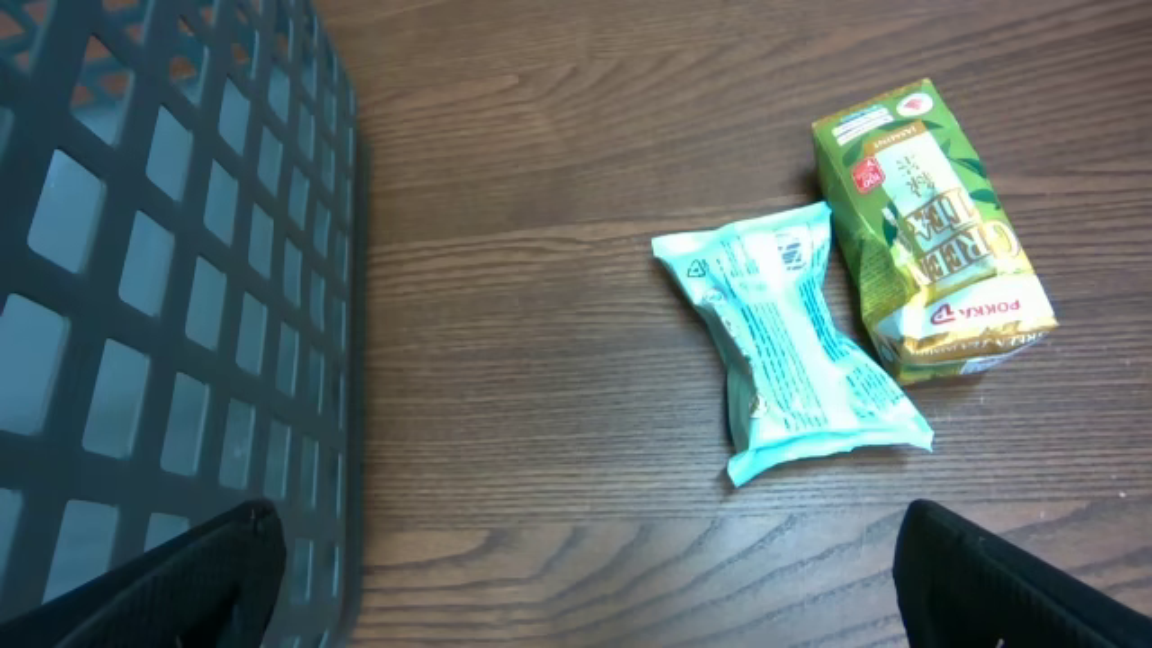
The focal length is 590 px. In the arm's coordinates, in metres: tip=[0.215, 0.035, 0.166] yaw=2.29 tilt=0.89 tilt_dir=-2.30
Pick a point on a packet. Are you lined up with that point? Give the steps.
Packet: at (818, 404)
Where the gripper would land if it went straight down: (633, 568)
Gap right in the image ~ 0.078 m
Gap up in the image ~ 0.060 m
Image right, in the arm's axes = (cos(yaw), sin(yaw)) = (cos(2.29), sin(2.29)) = (-0.659, 0.752)
Image up, in the arm's axes = (-sin(yaw), cos(yaw)) = (-0.752, -0.659)
Move = gap right * image right + gap up * image up = 0.078 * (-0.659, 0.752) + 0.060 * (-0.752, -0.659) = (-0.097, 0.019) m
New position = tip + move = (0.215, 0.035) + (-0.097, 0.019) = (0.118, 0.054) m
Length of the move = sqrt((-0.097)**2 + 0.019**2) = 0.099 m
Lined up (within 0.02 m)? 0.099 >= 0.02, so no
